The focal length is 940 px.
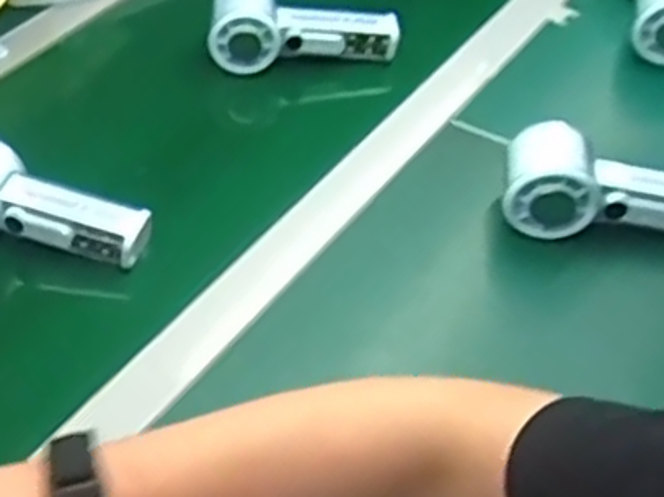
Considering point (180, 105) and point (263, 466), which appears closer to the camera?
point (263, 466)

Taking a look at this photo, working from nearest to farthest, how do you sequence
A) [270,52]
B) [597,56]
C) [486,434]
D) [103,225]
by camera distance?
[486,434] < [103,225] < [270,52] < [597,56]

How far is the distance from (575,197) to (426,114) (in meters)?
0.241

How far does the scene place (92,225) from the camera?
619mm

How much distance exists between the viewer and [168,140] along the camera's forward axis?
99.9cm

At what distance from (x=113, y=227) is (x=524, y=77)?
0.511 m

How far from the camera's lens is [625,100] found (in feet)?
3.178

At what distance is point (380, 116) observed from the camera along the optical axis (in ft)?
2.934

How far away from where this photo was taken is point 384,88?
0.844 metres

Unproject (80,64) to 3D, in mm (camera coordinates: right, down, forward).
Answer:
(-261, -193, 956)

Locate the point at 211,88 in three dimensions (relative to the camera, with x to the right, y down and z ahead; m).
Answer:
(-0.125, -0.165, 0.965)

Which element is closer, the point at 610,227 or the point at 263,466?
the point at 263,466

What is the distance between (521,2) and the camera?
1192mm

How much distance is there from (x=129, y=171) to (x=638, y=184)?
555mm

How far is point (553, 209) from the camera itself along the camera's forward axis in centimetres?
64.8

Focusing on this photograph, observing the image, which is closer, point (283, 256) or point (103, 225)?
point (103, 225)

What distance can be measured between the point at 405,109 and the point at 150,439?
0.518 m

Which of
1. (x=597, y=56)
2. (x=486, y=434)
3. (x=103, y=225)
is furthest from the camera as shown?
(x=597, y=56)

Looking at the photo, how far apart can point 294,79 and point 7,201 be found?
303 mm

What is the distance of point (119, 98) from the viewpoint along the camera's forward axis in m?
0.978

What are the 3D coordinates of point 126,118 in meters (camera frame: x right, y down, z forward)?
(-0.220, -0.140, 0.989)

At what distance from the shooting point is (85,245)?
0.624 metres

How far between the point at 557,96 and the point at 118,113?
45.0 centimetres
